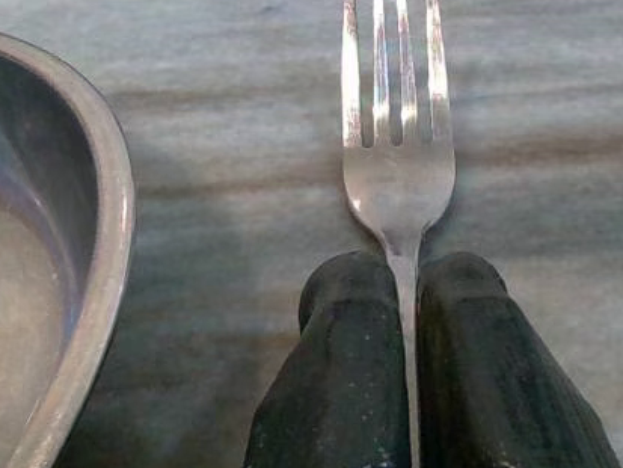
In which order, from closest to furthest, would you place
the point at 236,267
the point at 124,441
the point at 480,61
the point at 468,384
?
the point at 468,384
the point at 124,441
the point at 236,267
the point at 480,61

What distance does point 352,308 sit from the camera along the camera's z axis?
0.264 feet

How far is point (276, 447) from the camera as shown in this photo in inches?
2.45

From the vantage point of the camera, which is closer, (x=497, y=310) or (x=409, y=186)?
(x=497, y=310)

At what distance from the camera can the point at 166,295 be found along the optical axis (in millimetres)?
113

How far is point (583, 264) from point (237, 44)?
0.109 m

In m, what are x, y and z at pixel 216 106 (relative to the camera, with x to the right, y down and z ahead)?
(-0.023, -0.031, 0.151)

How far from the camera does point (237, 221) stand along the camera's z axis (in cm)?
12.3

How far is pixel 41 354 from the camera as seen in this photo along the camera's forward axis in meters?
0.108

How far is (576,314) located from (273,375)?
0.168 feet

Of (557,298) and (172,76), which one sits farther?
(172,76)

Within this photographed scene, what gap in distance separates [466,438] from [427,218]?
0.066m

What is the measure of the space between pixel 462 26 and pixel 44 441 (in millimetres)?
145

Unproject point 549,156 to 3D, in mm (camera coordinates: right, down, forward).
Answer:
(50, -16, 127)

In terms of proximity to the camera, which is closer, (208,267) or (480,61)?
(208,267)

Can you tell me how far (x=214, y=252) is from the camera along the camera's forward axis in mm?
118

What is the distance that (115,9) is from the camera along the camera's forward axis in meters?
0.192

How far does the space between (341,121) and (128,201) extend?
0.221 ft

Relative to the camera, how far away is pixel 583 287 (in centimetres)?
10.4

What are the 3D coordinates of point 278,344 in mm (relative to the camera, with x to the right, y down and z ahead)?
(-6, 19, 103)

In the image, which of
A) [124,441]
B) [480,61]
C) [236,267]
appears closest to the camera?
[124,441]

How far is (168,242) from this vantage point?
0.122 m
